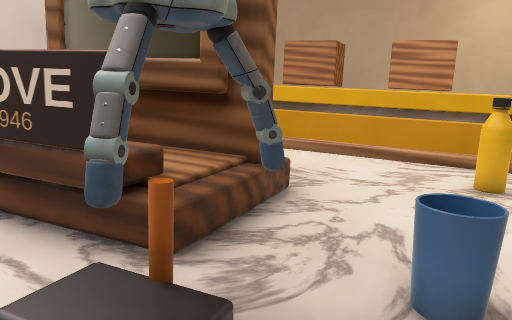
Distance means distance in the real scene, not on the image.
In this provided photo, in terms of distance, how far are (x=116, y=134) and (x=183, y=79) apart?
1.410 ft

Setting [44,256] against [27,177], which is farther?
[27,177]

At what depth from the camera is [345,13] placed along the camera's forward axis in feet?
12.040

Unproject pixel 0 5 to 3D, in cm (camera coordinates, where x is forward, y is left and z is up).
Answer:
(156.4, 97.8, 59.2)

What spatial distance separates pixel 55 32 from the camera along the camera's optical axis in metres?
0.717

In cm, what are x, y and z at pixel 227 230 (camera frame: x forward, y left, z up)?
(49.7, 3.5, -8.6)

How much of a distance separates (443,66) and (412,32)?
1.233 metres

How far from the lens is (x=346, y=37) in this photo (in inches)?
145.57

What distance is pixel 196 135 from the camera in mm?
669

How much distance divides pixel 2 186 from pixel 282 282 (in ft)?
1.235

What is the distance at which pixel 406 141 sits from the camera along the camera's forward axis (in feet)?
7.542

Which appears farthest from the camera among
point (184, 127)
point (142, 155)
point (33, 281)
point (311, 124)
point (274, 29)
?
point (311, 124)

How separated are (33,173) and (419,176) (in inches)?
28.10

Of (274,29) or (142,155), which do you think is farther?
(274,29)

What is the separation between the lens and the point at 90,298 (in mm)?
275

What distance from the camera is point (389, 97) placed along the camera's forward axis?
234.0 centimetres

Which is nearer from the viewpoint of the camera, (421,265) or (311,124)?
(421,265)

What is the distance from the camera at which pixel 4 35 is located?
1.592m

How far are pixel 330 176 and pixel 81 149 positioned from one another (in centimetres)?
52.2

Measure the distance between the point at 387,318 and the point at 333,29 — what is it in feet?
12.170

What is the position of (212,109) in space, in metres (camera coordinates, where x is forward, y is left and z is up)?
(0.649, 0.069, 0.080)

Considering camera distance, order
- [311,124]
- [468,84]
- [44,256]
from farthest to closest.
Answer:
1. [468,84]
2. [311,124]
3. [44,256]

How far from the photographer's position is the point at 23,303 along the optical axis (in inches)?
10.47
